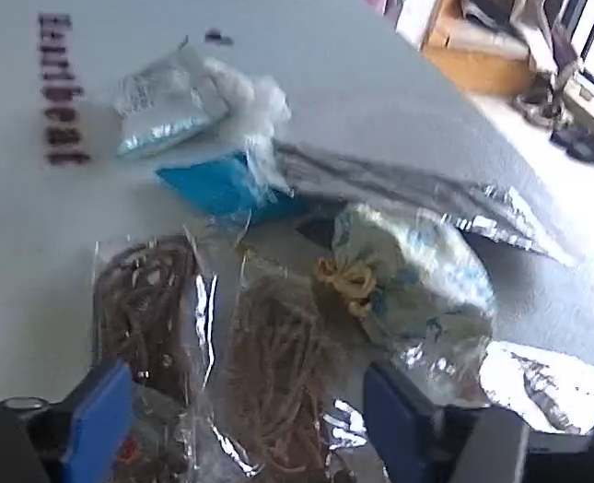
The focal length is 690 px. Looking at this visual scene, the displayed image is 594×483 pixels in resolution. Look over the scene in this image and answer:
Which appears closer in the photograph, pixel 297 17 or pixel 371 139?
pixel 371 139

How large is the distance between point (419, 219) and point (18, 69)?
283 millimetres

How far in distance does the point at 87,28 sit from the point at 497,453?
0.50m

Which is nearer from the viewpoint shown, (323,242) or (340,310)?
(340,310)

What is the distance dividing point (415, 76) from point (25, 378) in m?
0.45

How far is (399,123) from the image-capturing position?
19.89 inches

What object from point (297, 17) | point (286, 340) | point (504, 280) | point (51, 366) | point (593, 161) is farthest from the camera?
point (593, 161)

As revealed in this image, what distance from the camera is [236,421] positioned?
0.827 feet

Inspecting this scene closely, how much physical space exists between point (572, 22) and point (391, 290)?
281.4 centimetres

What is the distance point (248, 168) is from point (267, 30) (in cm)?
25.5

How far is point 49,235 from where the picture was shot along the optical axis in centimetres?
31.1

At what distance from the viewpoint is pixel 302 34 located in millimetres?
597

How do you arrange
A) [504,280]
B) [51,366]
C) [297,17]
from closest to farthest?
[51,366] → [504,280] → [297,17]

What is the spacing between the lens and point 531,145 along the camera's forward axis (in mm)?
2378

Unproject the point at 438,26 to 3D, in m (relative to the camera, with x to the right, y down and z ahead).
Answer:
(0.535, -0.790, 2.432)

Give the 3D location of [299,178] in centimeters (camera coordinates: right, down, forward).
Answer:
(0.2, -3.4, 37.6)

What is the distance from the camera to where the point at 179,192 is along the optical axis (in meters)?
0.36

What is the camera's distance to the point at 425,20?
7.542 ft

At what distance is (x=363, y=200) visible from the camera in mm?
370

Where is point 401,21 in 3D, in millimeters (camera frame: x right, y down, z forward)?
(368, -748, 2262)

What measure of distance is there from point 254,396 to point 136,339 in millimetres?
50

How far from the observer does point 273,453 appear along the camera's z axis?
24.0 cm

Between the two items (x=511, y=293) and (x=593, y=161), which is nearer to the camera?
(x=511, y=293)
